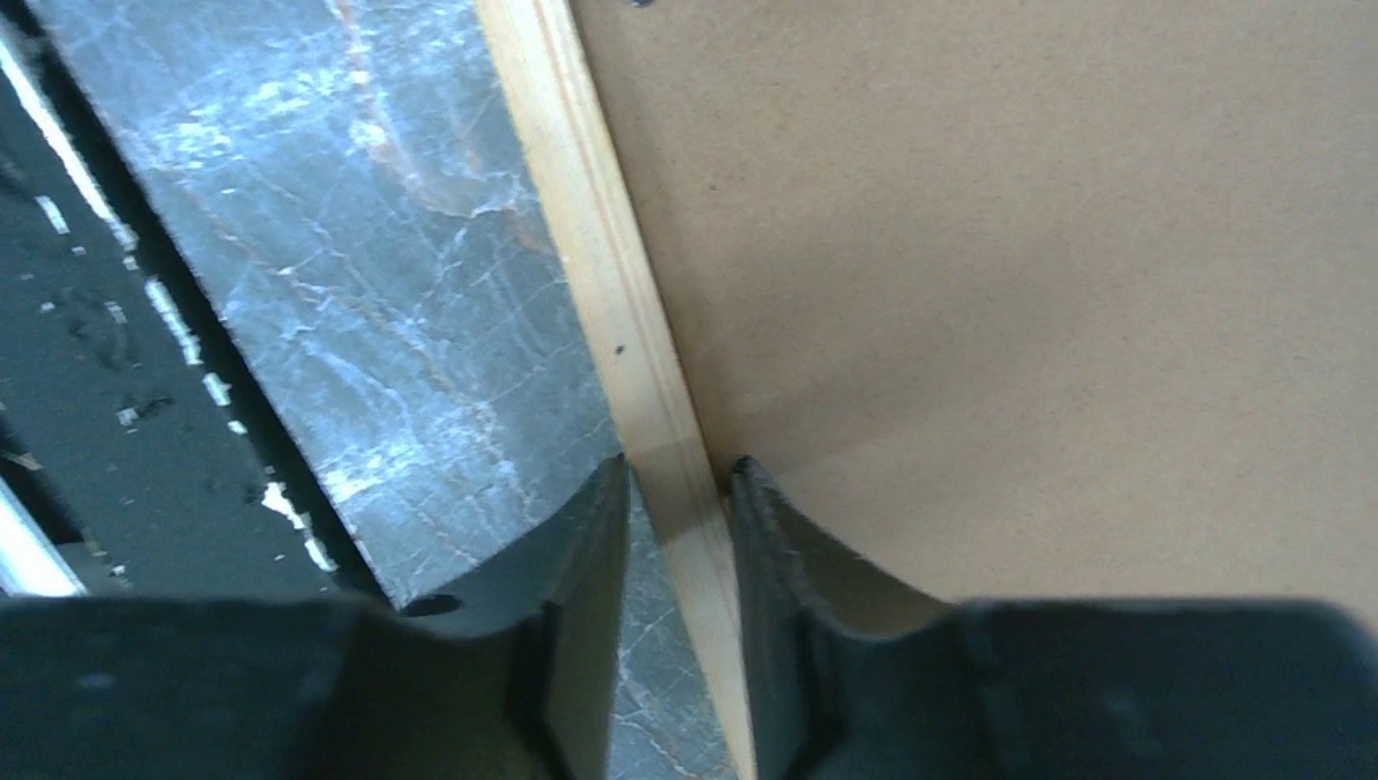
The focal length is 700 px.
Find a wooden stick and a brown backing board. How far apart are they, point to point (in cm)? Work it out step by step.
Wooden stick: pixel (543, 64), depth ≈ 12.8 cm
Brown backing board: pixel (1006, 212), depth ≈ 15.1 cm
Offset across the image ≈ 9.8 cm
Depth offset = 15.1 - 12.8 = 2.3 cm
Straight-line distance = √(offset across the image² + depth offset²) = √(9.8² + 2.3²) = 10.1 cm
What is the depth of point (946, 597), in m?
0.177
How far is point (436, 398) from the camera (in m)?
0.150
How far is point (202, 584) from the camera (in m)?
0.152
